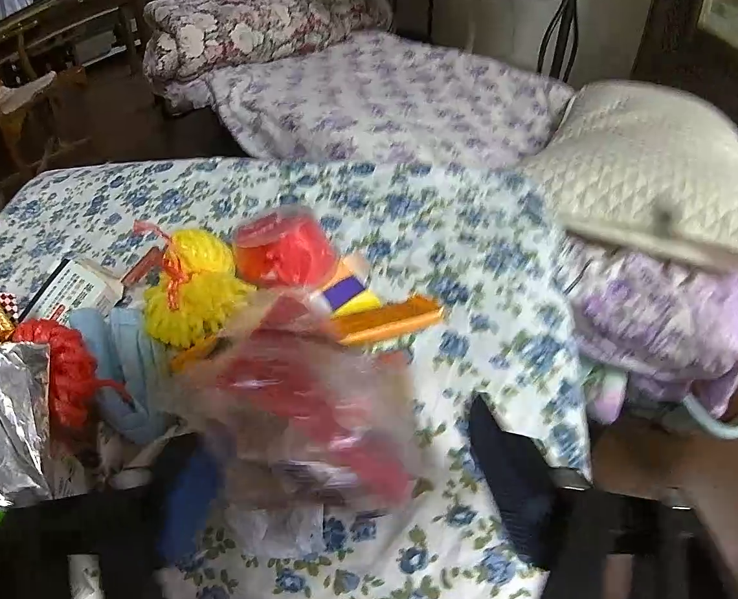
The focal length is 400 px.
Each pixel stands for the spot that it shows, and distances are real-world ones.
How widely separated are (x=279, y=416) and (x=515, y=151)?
707mm

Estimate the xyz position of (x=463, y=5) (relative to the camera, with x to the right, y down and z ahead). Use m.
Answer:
(0.368, -1.098, 1.166)

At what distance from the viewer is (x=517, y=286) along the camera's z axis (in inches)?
8.22

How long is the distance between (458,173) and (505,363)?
15.9 centimetres

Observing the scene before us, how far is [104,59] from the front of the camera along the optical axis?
218.1cm

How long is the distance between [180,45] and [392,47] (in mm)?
640

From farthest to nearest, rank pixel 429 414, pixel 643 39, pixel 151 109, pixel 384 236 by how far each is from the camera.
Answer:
pixel 151 109 → pixel 643 39 → pixel 384 236 → pixel 429 414

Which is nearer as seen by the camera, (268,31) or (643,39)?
(643,39)

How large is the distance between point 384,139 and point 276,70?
0.590m

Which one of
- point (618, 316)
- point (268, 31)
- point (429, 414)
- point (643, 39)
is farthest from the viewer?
point (268, 31)

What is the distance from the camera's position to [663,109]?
500mm

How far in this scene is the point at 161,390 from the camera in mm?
143

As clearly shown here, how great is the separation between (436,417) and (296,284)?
87 mm

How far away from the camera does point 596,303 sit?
35.2 cm

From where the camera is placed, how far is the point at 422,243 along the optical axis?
232 millimetres

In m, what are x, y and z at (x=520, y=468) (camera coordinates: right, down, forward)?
(0.034, 0.038, 0.079)

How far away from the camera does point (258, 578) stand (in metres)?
0.119

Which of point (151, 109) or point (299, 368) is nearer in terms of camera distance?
point (299, 368)

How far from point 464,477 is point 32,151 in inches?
73.12

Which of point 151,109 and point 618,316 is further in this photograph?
point 151,109

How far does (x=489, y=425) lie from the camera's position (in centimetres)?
9.6

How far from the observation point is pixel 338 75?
93.7cm

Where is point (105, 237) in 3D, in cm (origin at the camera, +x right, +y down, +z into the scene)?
(-18.6, -4.4, 23.7)
